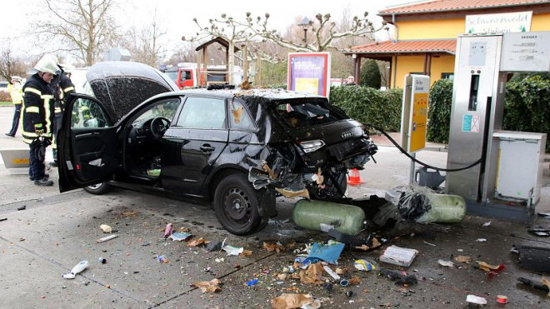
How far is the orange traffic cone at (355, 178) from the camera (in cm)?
764.3
